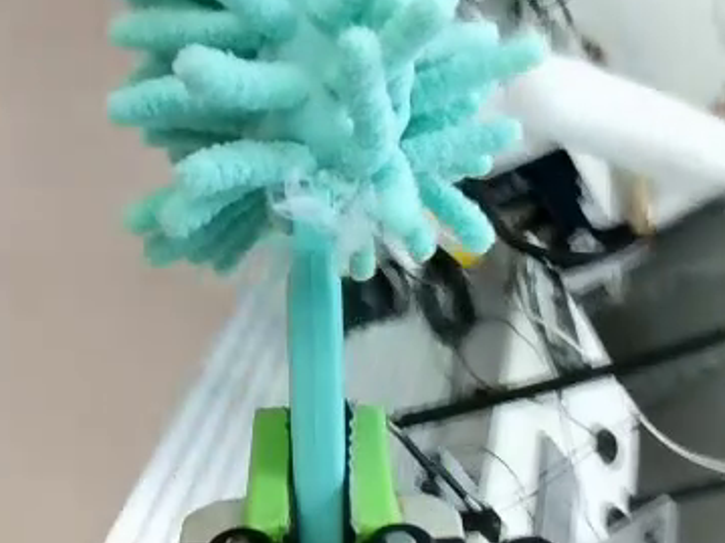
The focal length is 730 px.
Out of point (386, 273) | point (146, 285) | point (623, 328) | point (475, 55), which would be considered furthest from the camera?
point (623, 328)

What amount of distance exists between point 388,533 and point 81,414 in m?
0.42

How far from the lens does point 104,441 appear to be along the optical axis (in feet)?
1.58

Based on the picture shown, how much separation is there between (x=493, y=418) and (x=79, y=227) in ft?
2.38

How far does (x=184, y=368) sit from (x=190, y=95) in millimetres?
476

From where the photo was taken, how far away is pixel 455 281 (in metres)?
1.27

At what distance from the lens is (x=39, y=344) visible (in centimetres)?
46.2

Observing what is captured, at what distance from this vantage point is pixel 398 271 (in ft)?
3.30

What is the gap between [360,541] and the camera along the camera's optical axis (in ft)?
0.37

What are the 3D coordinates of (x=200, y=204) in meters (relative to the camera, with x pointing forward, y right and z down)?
(0.118, -0.026, -0.011)

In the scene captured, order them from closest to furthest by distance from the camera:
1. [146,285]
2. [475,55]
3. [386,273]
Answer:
[475,55]
[146,285]
[386,273]

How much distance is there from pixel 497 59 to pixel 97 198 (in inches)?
18.36

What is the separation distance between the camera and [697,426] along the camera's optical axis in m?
3.22

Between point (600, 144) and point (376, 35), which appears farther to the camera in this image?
point (600, 144)

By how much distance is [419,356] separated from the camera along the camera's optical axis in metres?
1.15

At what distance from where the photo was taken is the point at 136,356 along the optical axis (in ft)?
1.74

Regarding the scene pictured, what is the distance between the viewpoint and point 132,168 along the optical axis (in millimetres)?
581

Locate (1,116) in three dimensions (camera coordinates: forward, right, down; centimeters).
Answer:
(48.6, -26.4, -11.6)

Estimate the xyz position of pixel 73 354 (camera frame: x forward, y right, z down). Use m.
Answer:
(0.483, -0.201, 0.059)

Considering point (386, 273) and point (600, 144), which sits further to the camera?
point (386, 273)

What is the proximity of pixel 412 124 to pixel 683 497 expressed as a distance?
5.172ft

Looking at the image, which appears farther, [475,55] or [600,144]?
[600,144]
